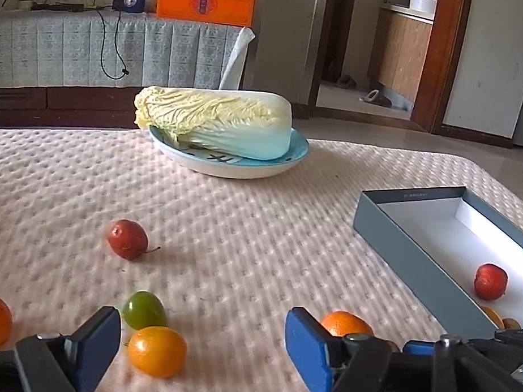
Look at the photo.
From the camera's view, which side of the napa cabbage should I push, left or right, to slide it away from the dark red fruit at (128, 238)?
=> left
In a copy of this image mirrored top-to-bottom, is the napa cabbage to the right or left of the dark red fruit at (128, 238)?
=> right
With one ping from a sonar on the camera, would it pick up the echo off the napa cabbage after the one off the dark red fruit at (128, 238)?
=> yes
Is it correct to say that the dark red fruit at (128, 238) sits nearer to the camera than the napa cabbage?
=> yes
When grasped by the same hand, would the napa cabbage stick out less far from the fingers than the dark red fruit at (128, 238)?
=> no
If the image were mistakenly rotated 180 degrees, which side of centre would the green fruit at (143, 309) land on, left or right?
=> right
